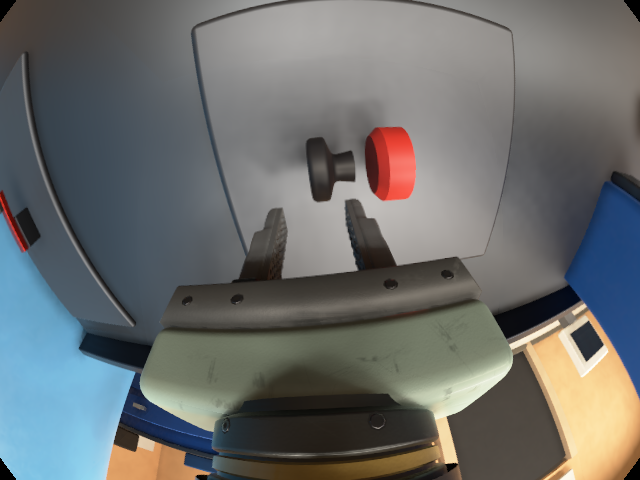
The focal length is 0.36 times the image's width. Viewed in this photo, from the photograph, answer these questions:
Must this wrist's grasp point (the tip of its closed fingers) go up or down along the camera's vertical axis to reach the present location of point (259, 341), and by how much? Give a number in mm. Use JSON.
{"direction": "down", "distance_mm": 44}

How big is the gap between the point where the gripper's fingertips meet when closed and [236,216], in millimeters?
103

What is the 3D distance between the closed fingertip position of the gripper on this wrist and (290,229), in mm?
79

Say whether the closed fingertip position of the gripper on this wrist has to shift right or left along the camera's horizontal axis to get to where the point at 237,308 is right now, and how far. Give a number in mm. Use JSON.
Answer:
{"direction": "left", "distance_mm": 23}

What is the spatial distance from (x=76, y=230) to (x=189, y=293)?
15.62 inches

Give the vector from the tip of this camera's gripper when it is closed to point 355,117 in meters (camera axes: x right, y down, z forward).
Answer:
(0.033, -0.086, 0.014)

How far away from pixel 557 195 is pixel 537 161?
10.2 centimetres

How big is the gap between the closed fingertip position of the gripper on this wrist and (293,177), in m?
0.06

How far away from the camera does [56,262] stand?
0.26 metres

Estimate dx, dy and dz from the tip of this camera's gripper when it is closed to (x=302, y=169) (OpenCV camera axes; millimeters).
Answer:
(-12, -46, 39)

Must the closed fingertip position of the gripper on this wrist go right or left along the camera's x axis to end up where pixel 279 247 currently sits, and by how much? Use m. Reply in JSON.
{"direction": "left", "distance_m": 0.019}

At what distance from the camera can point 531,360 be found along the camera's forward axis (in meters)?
2.54

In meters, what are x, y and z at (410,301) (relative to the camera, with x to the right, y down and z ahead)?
(0.027, 0.018, 0.064)

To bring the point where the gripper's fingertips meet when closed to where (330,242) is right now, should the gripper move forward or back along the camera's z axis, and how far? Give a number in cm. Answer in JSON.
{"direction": "forward", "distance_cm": 8.5}

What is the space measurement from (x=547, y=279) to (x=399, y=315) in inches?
23.26

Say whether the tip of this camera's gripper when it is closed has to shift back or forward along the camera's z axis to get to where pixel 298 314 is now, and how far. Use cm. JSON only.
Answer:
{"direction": "back", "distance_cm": 9.8}

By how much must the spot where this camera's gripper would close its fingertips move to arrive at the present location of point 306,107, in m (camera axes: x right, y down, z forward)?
(-0.008, -0.092, 0.008)

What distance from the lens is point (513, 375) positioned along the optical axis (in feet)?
8.33

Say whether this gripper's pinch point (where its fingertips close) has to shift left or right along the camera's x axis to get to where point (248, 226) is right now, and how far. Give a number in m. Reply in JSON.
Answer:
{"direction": "left", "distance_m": 0.070}

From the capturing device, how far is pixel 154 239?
257 mm
